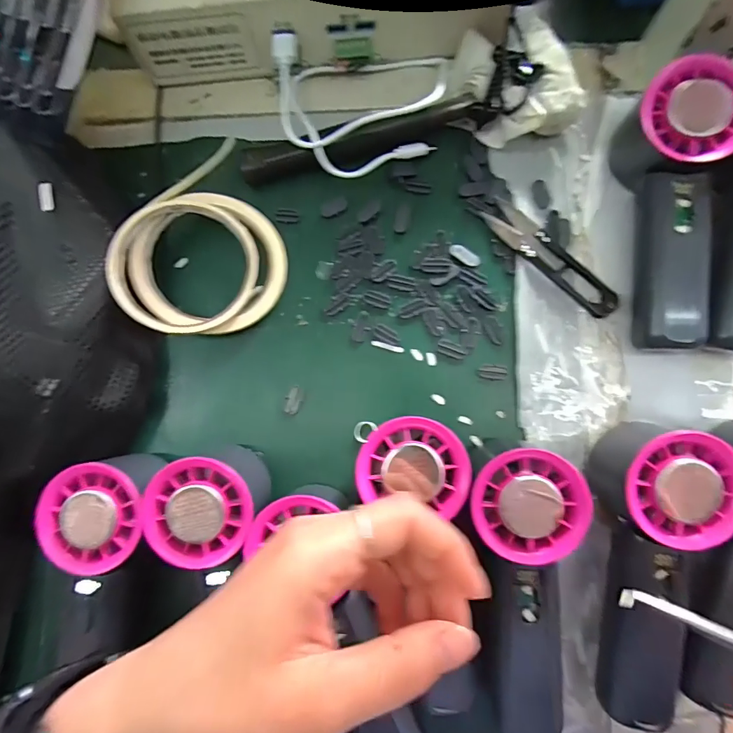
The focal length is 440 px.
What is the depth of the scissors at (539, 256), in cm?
28.0
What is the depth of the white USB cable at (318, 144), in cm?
28.7
